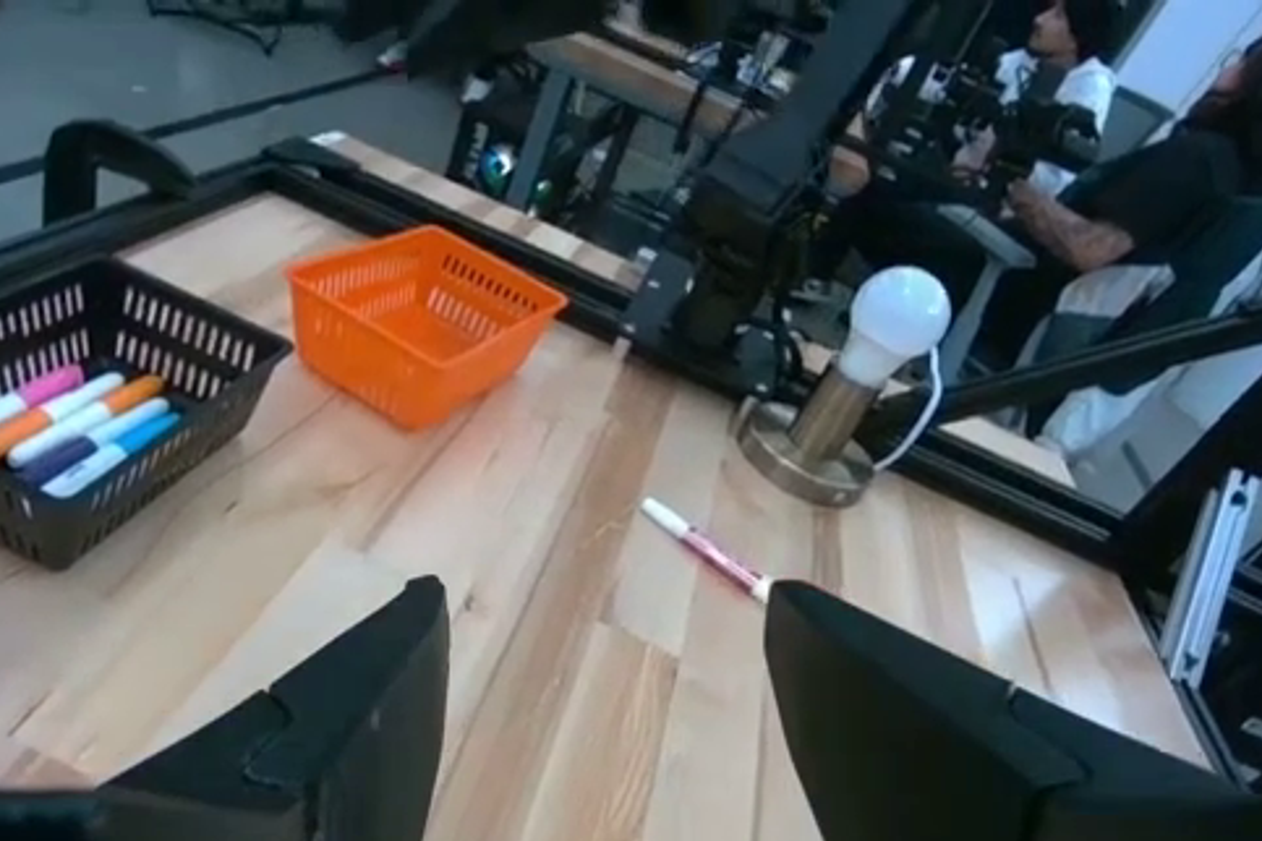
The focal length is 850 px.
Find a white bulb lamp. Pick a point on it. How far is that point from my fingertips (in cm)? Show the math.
Where the fingertips would meet: at (617, 626), depth ~ 11.0 cm
White bulb lamp: at (808, 458), depth ~ 57.7 cm
Ahead = object depth - fingertip depth = 57.7 - 11.0 = 46.7 cm
Right of the fingertips ~ 17.4 cm
Down from the fingertips ~ -3.3 cm
Distance = sqrt(ahead**2 + right**2 + down**2) = sqrt(46.7**2 + 17.4**2 + (-3.3)**2) = 49.9 cm
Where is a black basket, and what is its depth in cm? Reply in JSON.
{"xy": [105, 317], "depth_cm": 42.2}
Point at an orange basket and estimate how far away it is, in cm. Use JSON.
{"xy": [424, 317], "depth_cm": 57.8}
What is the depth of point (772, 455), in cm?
57.1
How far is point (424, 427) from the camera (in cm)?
48.1
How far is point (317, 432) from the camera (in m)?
0.45
